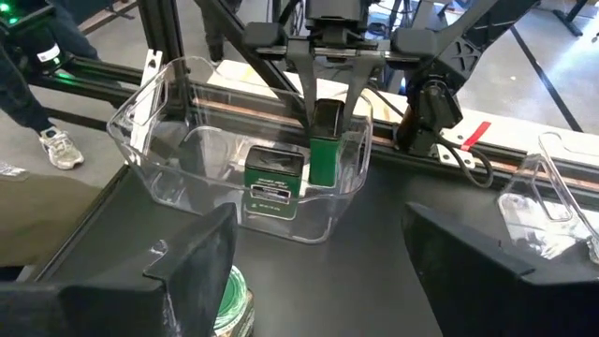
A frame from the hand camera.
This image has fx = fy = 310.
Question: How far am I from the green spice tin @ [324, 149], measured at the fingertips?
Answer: Approximately 196 mm.

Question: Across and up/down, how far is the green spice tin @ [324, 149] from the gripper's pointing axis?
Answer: 15 mm to the right; 35 mm down.

